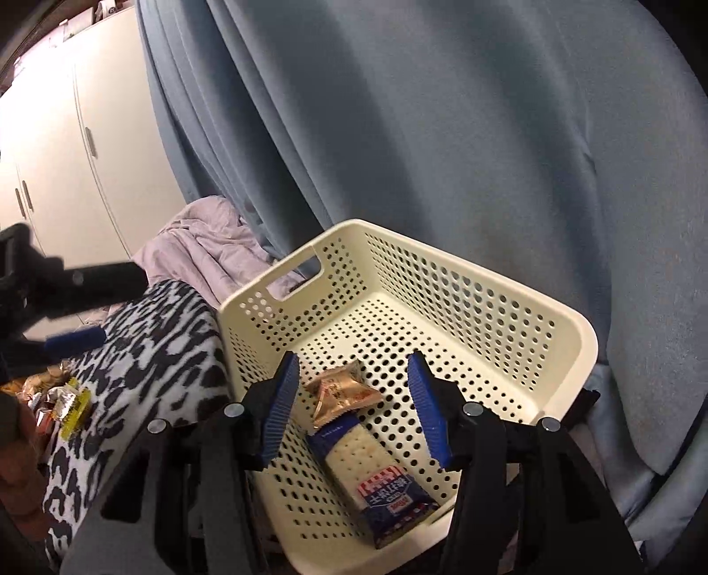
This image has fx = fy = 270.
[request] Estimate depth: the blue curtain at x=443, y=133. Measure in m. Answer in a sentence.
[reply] Relative to the camera, the blue curtain at x=443, y=133 sits at a depth of 0.176 m.
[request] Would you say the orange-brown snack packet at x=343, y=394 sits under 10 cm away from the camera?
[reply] nope
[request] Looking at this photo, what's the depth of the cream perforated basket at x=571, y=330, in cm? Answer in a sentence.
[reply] The depth of the cream perforated basket at x=571, y=330 is 11.7 cm.
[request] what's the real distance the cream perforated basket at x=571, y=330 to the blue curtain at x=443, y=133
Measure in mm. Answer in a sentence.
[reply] Going straight from the cream perforated basket at x=571, y=330 to the blue curtain at x=443, y=133 covers 165 mm.
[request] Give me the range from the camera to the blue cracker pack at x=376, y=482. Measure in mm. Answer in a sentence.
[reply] The distance from the camera to the blue cracker pack at x=376, y=482 is 162 mm.
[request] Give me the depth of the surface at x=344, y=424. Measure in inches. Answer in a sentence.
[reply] Seen from the camera, the surface at x=344, y=424 lies at a depth of 8.4 in.
